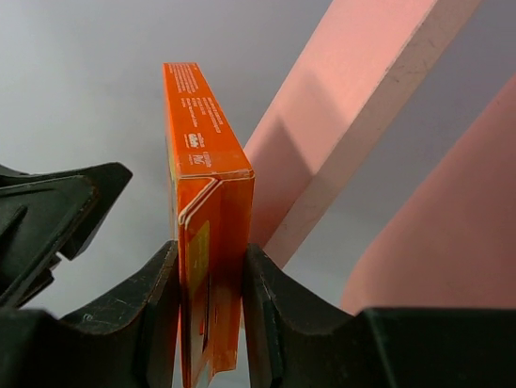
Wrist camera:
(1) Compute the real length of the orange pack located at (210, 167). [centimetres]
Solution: 14.5 centimetres
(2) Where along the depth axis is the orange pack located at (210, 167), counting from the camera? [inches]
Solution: 4.6 inches
